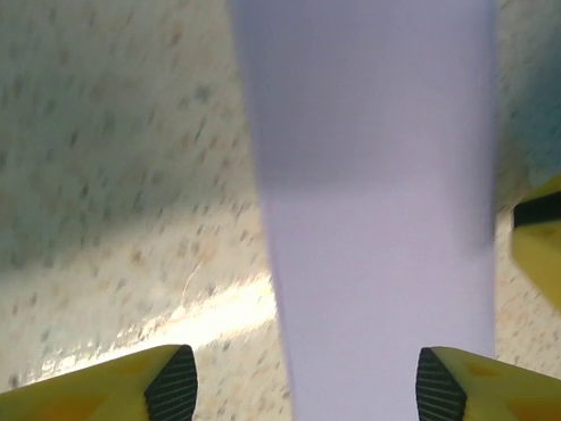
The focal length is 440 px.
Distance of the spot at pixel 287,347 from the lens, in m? I'd say 0.159 m.
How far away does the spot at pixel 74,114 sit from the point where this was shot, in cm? 11.9 cm.
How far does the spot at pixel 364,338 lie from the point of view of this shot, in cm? Its depth is about 17.2 cm.
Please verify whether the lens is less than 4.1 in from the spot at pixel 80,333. no
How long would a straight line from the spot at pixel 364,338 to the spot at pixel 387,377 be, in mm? About 23 mm apart.
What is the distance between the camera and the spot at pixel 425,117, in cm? Maybe 16.1 cm.
